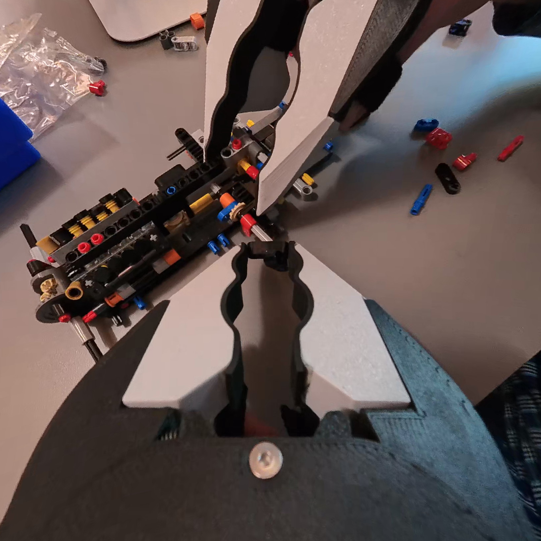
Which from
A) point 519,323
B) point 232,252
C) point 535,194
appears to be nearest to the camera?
point 232,252

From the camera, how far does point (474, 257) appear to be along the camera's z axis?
16.5 centimetres

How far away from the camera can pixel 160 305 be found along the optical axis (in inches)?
3.58

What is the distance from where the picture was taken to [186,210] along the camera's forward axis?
16.6 cm

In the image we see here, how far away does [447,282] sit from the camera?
160 mm

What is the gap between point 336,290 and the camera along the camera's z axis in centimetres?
9.9

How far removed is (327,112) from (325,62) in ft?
0.059

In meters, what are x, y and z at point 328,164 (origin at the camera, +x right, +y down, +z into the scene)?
(0.042, -0.077, 0.196)

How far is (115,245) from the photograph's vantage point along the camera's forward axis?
15.1 centimetres

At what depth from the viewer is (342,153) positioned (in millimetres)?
199

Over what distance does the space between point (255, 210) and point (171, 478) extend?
0.446ft

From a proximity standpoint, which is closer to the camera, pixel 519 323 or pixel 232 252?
pixel 232 252

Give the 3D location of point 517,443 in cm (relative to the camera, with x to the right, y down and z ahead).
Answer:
(15.9, 11.1, 17.2)

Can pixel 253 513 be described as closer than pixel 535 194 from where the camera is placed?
Yes

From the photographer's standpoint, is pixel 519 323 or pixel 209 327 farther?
pixel 519 323

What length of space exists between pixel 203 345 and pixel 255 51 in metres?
0.144

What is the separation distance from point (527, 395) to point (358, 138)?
19.9cm

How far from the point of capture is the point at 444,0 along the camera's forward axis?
0.115 meters

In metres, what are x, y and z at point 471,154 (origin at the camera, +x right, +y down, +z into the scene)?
(0.136, -0.079, 0.184)

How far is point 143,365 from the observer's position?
0.070m

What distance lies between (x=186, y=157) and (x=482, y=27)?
278 mm

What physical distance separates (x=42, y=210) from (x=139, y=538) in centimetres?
23.3

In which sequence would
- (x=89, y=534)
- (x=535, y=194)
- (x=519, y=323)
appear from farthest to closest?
(x=535, y=194), (x=519, y=323), (x=89, y=534)
